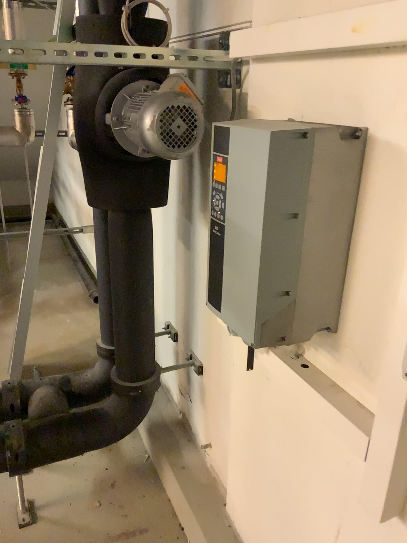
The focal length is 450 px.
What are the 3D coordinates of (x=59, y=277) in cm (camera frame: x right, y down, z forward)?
(-126, 11, 398)

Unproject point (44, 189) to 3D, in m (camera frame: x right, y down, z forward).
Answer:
(-0.77, -0.37, 2.19)

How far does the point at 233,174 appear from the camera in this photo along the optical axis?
0.87 meters

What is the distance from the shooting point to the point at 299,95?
0.96 meters

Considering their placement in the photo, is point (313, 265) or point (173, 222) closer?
point (313, 265)

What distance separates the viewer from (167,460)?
1917 mm

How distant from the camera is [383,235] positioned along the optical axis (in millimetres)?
803

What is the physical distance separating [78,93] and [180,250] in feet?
2.49

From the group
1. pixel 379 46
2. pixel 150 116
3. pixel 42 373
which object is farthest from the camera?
pixel 42 373

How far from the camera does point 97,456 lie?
2064mm

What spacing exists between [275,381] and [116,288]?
665 mm

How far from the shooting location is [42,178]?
7.09ft

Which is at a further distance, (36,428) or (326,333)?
(36,428)

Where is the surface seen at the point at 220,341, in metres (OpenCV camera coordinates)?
(0.06, 0.26, 1.55)

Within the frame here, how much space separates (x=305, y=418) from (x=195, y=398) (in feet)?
2.98

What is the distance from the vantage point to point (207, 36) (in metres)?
1.41

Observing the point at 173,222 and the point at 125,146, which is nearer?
the point at 125,146

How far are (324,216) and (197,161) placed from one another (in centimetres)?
86

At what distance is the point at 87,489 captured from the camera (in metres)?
1.87

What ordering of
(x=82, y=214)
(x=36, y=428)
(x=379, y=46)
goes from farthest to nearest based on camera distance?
(x=82, y=214) > (x=36, y=428) > (x=379, y=46)

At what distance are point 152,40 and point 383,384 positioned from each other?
104cm

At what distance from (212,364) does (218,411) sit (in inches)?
6.7

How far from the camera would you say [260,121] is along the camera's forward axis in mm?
943
